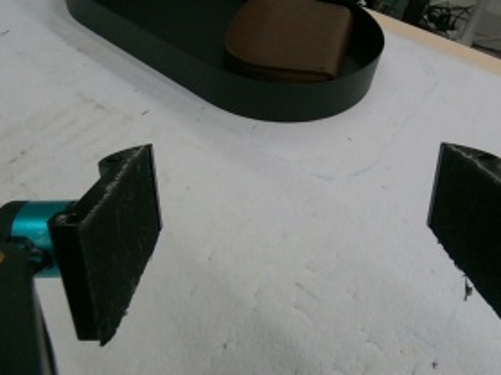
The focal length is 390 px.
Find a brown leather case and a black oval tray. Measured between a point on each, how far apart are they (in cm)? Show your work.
Brown leather case: pixel (288, 33), depth ~ 27.7 cm
Black oval tray: pixel (162, 15), depth ~ 34.1 cm
Offset in the image plane ~ 11.4 cm
Depth offset = 34.1 - 27.7 = 6.4 cm
Distance = sqrt(offset in the image plane**2 + depth offset**2) = sqrt(11.4**2 + 6.4**2) = 13.1 cm
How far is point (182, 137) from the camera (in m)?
0.240
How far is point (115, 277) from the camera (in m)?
0.083
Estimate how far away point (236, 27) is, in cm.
27.9
